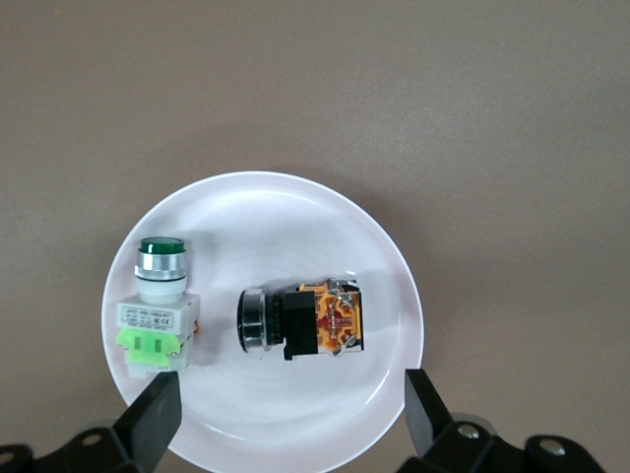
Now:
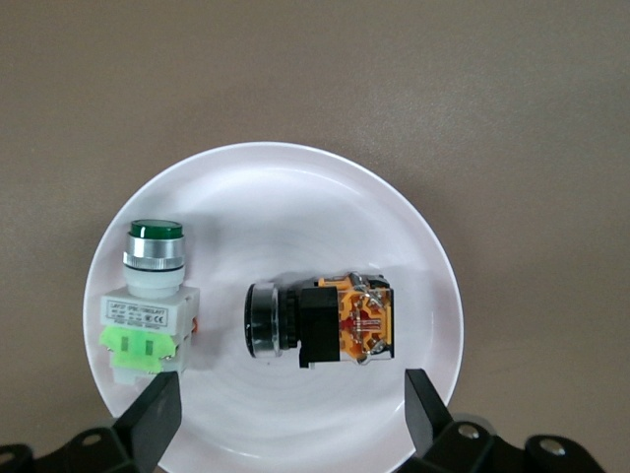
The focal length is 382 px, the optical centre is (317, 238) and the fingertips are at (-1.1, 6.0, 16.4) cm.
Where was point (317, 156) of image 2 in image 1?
[296, 181]
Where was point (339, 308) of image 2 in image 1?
[316, 309]
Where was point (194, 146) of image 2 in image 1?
[193, 174]
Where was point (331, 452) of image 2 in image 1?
[316, 435]
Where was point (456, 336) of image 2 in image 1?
[418, 331]
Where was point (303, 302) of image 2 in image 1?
[286, 304]
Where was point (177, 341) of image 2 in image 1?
[181, 340]
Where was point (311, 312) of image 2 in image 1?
[292, 313]
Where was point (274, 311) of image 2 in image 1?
[261, 313]
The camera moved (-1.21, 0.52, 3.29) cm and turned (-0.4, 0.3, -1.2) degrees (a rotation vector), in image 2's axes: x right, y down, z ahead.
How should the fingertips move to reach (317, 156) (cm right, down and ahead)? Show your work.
Match in image 1: (296, 181)
Lens distortion: small
Without the rotation = (296, 181) rotated by (0.4, -0.3, 1.2) degrees = (295, 178)
Disparity in x = 295 − 317 = -22 px
Pixels from centre = 295 − 317 = -22 px
Depth = (focal length × move right − pixels from centre × move ahead) ÷ disparity = (382 × (-1.21) − (-22) × 3.29) ÷ (-22) = (-462.22 − (-72.38)) ÷ (-22) = -389.84 ÷ (-22) = 17.7 cm
Right of the camera = (x − centre x) × depth ÷ focal length = (317 − 317) × 17.7 ÷ 382 = 0.0 cm
Down from the camera = (y − centre y) × depth ÷ focal length = (156 − 238) × 17.7 ÷ 382 = -3.8 cm
From the fingertips = (right, down, depth) − fingertips = (0.0, -3.8, 17.7) − (-1.1, 6.0, 16.4) = (1.1, -9.8, 1.3) cm
Is that point where the fingertips would close? no
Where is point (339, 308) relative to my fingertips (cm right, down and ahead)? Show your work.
Match in image 1: (316, 309)
Lens distortion: small
Without the rotation = (316, 309) rotated by (0.4, -0.3, 1.2) degrees = (313, 306)
Disparity in x = 313 − 339 = -26 px
Pixels from centre = 313 − 317 = -4 px
Depth = (focal length × move right − pixels from centre × move ahead) ÷ disparity = (382 × (-1.21) − (-4) × 3.29) ÷ (-26) = (-462.22 − (-13.16)) ÷ (-26) = -449.06 ÷ (-26) = 17.3 cm
Right of the camera = (x − centre x) × depth ÷ focal length = (339 − 317) × 17.3 ÷ 382 = 1.0 cm
Down from the camera = (y − centre y) × depth ÷ focal length = (308 − 238) × 17.3 ÷ 382 = 3.2 cm
From the fingertips = (right, down, depth) − fingertips = (1.0, 3.2, 17.3) − (-1.1, 6.0, 16.4) = (2.1, -2.8, 0.9) cm
Is that point where the fingertips would close? no
